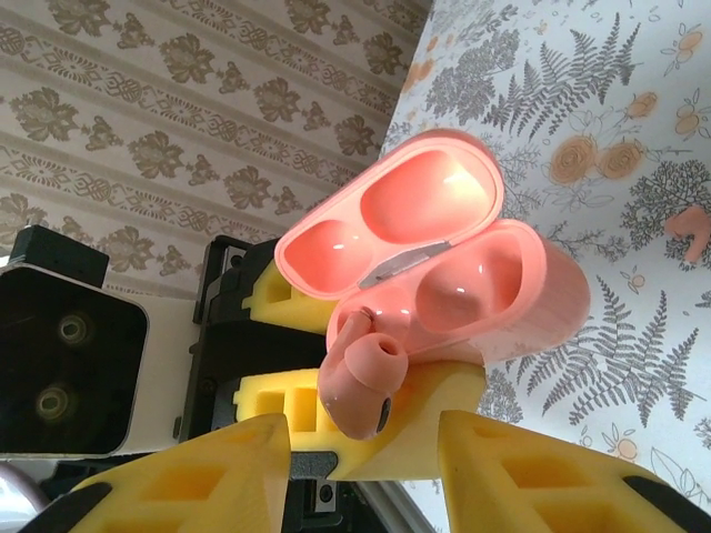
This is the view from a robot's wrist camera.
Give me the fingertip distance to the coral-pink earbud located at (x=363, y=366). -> Distance from the claw tips to the coral-pink earbud located at (x=363, y=366) is estimated at 2.0 centimetres.
